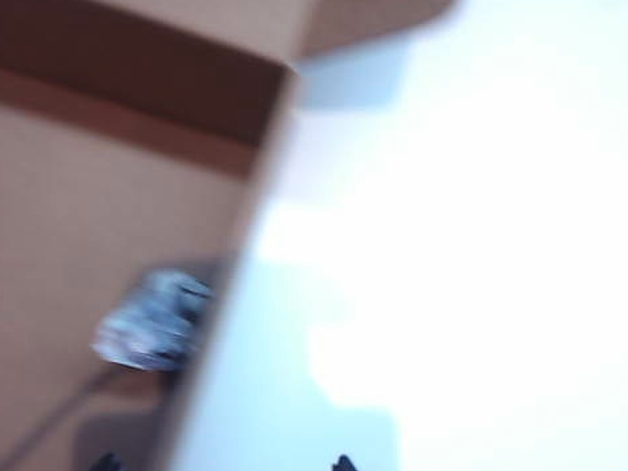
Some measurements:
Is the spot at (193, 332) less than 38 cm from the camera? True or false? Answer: True
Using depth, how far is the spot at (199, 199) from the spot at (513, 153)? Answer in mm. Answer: 149
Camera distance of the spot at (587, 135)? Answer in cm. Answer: 30.3
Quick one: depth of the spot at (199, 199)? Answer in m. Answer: 0.253
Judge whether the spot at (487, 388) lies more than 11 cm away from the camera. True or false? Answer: True
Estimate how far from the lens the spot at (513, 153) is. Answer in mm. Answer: 292
